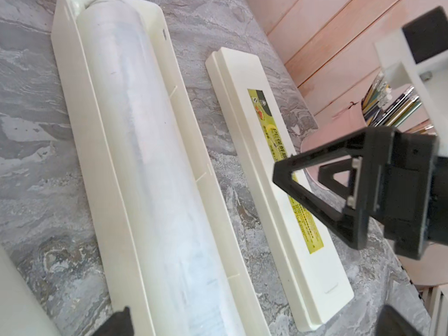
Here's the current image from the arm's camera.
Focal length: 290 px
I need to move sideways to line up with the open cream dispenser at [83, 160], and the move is 135 mm left.
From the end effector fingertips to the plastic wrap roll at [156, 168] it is 139 mm.
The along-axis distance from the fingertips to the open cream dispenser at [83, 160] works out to 143 mm.
